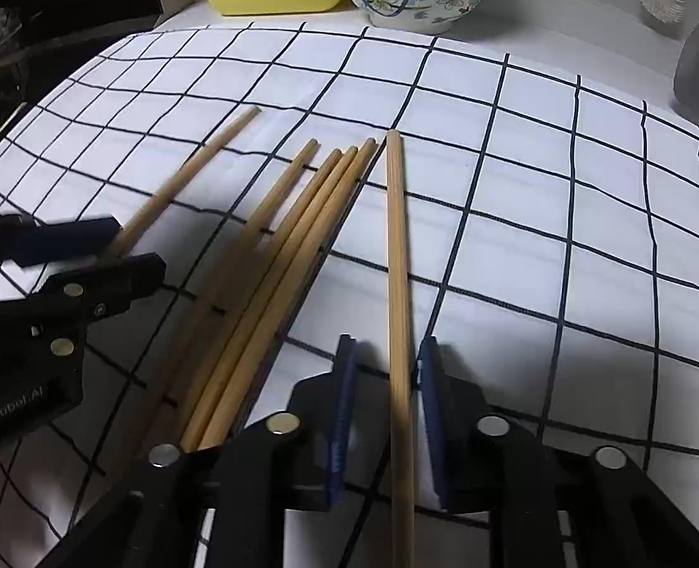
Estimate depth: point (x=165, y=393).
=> It's roughly 12.5 cm from the lens.
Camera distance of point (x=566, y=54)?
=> I'd estimate 23.8 cm.
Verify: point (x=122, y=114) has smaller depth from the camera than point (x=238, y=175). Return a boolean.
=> False
